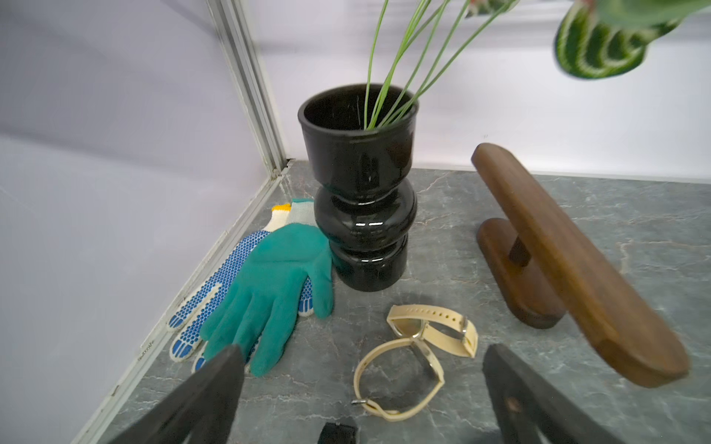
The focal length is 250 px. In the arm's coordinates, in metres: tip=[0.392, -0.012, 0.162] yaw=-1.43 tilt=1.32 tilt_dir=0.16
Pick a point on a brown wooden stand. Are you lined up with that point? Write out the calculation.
Brown wooden stand: at (576, 262)
Going straight down, the gripper lands at: (373, 443)
Offset right in the picture ≈ 0.161 m
Offset up in the picture ≈ 0.084 m
Picture right, in the arm's axes = (cos(yaw), sin(yaw)) = (cos(-1.43), sin(-1.43)) = (0.140, -0.990)
Picture up, in the arm's axes = (-sin(yaw), cos(yaw)) = (0.990, 0.140)
Move = offset right × picture right + offset up × picture up = 0.161 × (0.140, -0.990) + 0.084 × (0.990, 0.140) = (0.106, -0.148) m
Target = tip + move = (0.392, -0.012) + (0.106, -0.148) = (0.498, -0.160) m
Length of the move = √(0.106² + (-0.148)²) = 0.182 m
Lined up (within 0.02 m)? 0.182 ≥ 0.02, so no
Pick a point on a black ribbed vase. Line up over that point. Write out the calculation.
Black ribbed vase: at (362, 207)
Going straight down, the gripper lands at: (373, 443)
Offset right in the picture ≈ 0.001 m
Offset up in the picture ≈ 0.134 m
Picture right, in the arm's axes = (cos(yaw), sin(yaw)) = (cos(-1.43), sin(-1.43)) = (0.140, -0.990)
Picture up, in the arm's axes = (-sin(yaw), cos(yaw)) = (0.990, 0.140)
Move = offset right × picture right + offset up × picture up = 0.001 × (0.140, -0.990) + 0.134 × (0.990, 0.140) = (0.133, 0.018) m
Target = tip + move = (0.392, -0.012) + (0.133, 0.018) = (0.525, 0.006) m
Length of the move = √(0.133² + 0.018²) = 0.134 m
Already lined up (within 0.02 m)? 0.134 ≥ 0.02, so no
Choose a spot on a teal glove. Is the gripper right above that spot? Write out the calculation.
Teal glove: at (270, 292)
Going straight down, the gripper lands at: (373, 443)
Offset right in the picture ≈ -0.106 m
Offset up in the picture ≈ 0.119 m
Picture right, in the arm's axes = (cos(yaw), sin(yaw)) = (cos(-1.43), sin(-1.43)) = (0.140, -0.990)
Picture up, in the arm's axes = (-sin(yaw), cos(yaw)) = (0.990, 0.140)
Move = offset right × picture right + offset up × picture up = -0.106 × (0.140, -0.990) + 0.119 × (0.990, 0.140) = (0.103, 0.122) m
Target = tip + move = (0.392, -0.012) + (0.103, 0.122) = (0.495, 0.110) m
Length of the move = √(0.103² + 0.122²) = 0.160 m
Lined up (within 0.02 m)? 0.160 ≥ 0.02, so no
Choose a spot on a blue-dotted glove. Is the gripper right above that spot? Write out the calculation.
Blue-dotted glove: at (207, 296)
Going straight down, the gripper lands at: (373, 443)
Offset right in the picture ≈ -0.185 m
Offset up in the picture ≈ 0.124 m
Picture right, in the arm's axes = (cos(yaw), sin(yaw)) = (cos(-1.43), sin(-1.43)) = (0.140, -0.990)
Picture up, in the arm's axes = (-sin(yaw), cos(yaw)) = (0.990, 0.140)
Move = offset right × picture right + offset up × picture up = -0.185 × (0.140, -0.990) + 0.124 × (0.990, 0.140) = (0.097, 0.201) m
Target = tip + move = (0.392, -0.012) + (0.097, 0.201) = (0.489, 0.189) m
Length of the move = √(0.097² + 0.201²) = 0.223 m
Lined up (within 0.02 m)? 0.223 ≥ 0.02, so no
